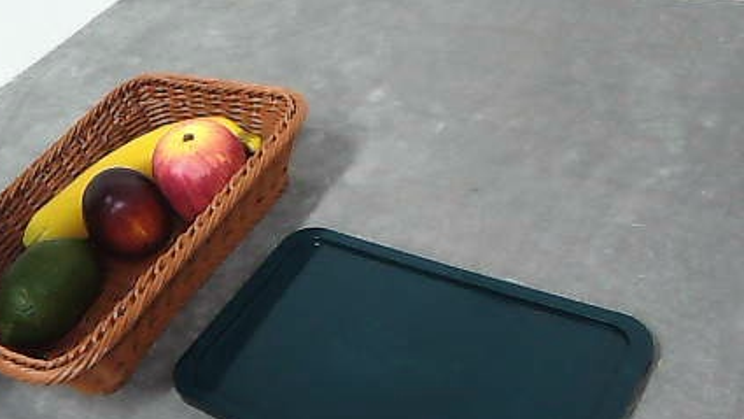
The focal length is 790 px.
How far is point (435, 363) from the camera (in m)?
0.477
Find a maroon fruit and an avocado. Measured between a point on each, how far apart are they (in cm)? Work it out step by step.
Maroon fruit: at (125, 211), depth ≈ 55.9 cm
Avocado: at (46, 291), depth ≈ 51.9 cm
Difference in the image plane ≈ 6.9 cm
Depth difference = 55.9 - 51.9 = 4.0 cm
Straight-line distance = sqrt(difference in the image plane^2 + depth difference^2) = sqrt(6.9^2 + 4.0^2) = 8.0 cm
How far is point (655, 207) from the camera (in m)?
0.532
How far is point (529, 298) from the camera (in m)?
0.492
